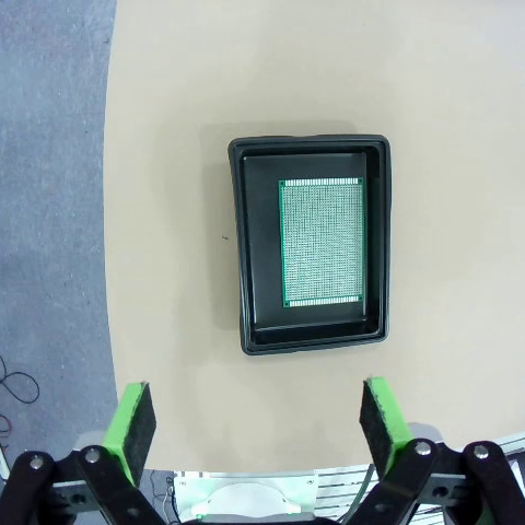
Length of the flat BCB located at <322, 242>? Answer in inches.
=> about 4.7 in
Find the true width of the flat BCB located at <322, 242>. Answer in inches.
=> about 3.1 in
depth of the flat BCB located at <322, 242>
Answer in inches.
=> about 14.2 in
